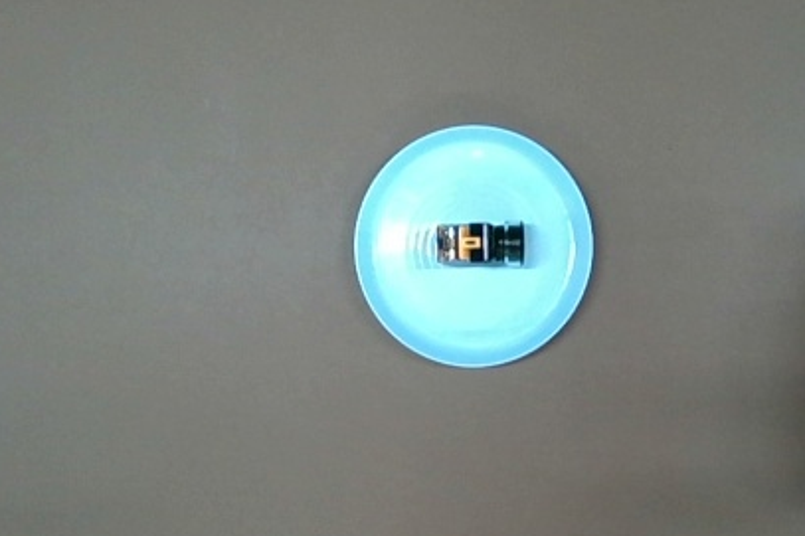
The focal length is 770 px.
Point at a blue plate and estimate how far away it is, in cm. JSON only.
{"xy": [469, 173], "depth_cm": 59.8}
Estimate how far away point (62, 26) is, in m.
0.606
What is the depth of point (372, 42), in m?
0.598
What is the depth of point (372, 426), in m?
0.634
